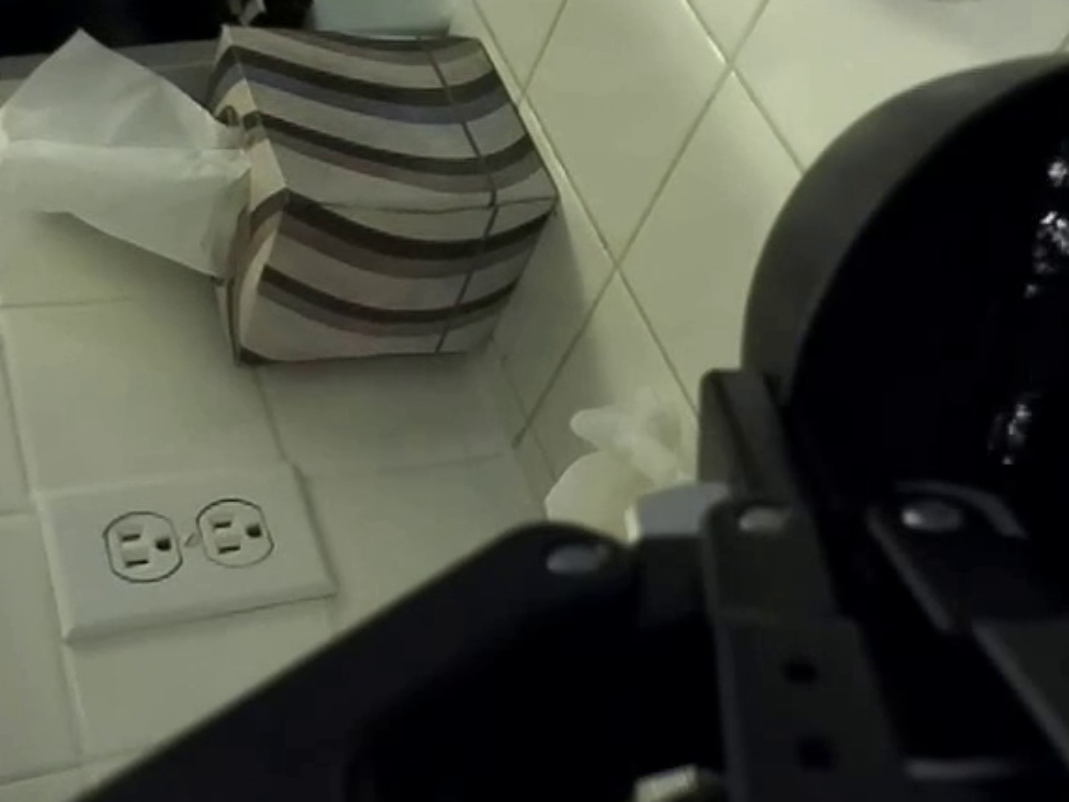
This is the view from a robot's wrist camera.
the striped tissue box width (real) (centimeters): 13.5
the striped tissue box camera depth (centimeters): 58.3
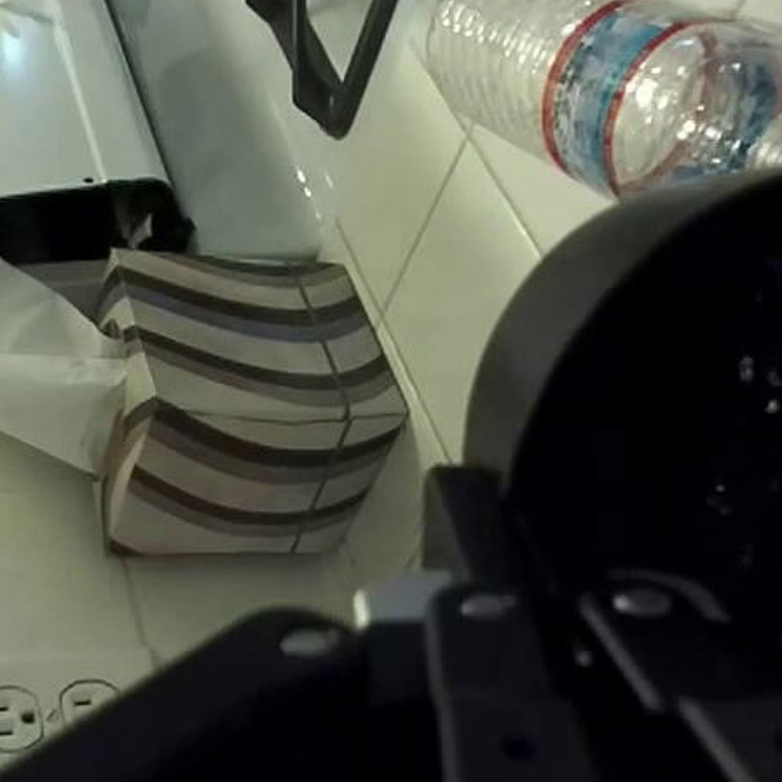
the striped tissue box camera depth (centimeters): 59.3
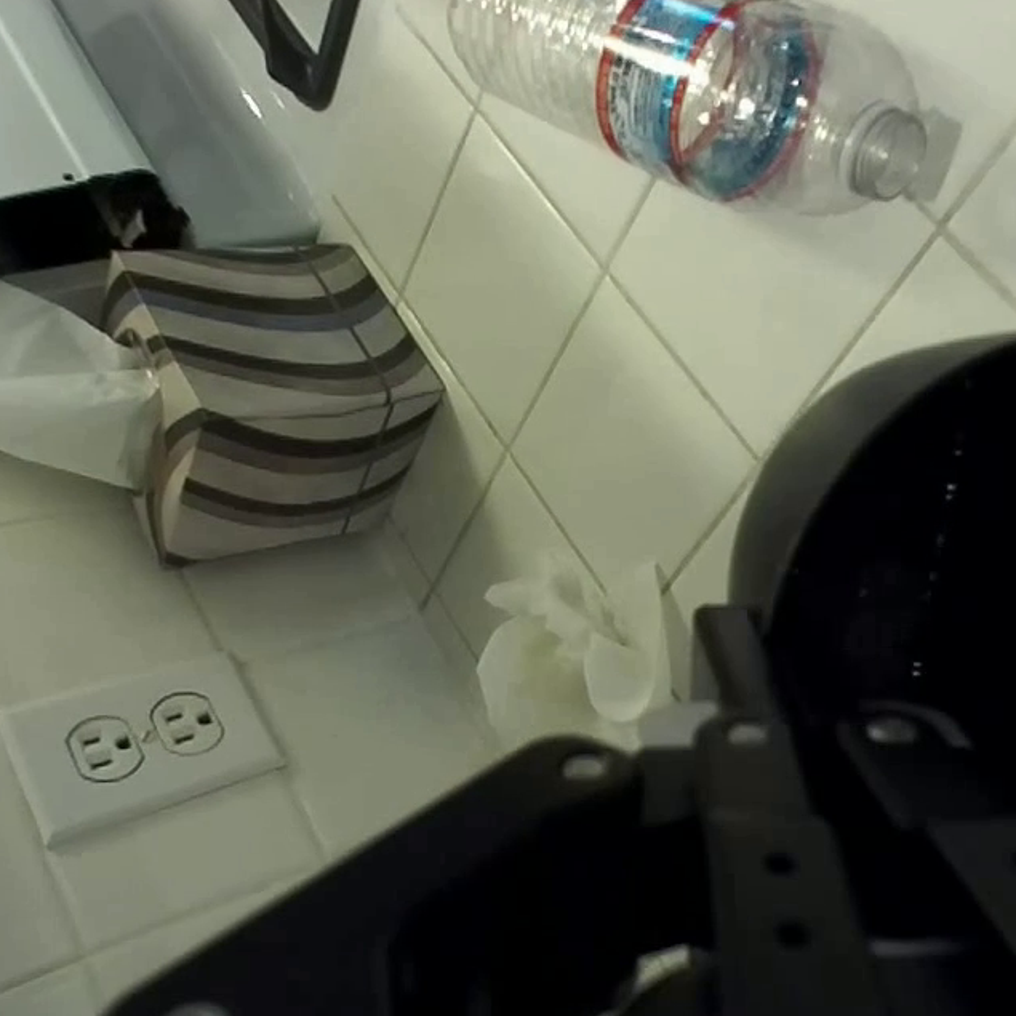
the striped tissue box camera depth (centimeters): 55.3
